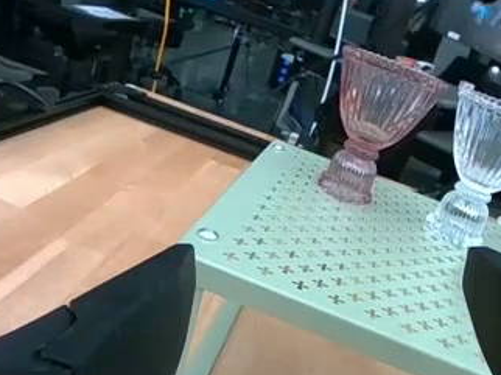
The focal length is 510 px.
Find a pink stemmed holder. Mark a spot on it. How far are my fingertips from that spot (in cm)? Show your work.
Where the fingertips would meet: pixel (328, 267), depth ≈ 11.0 cm
Pink stemmed holder: pixel (389, 94), depth ≈ 29.5 cm
Forward = object depth - fingertip depth = 29.5 - 11.0 = 18.5 cm
Right of the fingertips ≈ 5.3 cm
Down from the fingertips ≈ -6.9 cm
Total distance = sqrt(forward^2 + right^2 + down^2) = sqrt(18.5^2 + 5.3^2 + (-6.9)^2) = 20.4 cm
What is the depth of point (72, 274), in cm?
38.5
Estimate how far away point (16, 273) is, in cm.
36.4
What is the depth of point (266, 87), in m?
3.022
